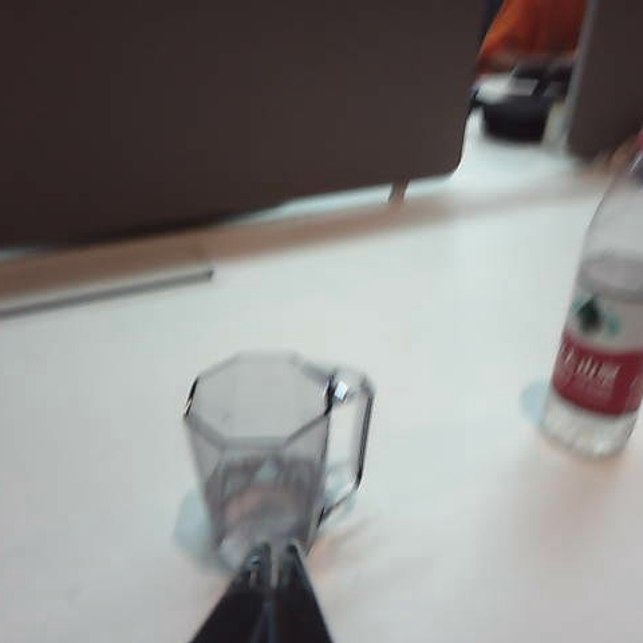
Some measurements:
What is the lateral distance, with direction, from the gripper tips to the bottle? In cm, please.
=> right 18.8
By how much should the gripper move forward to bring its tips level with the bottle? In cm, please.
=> 28.3
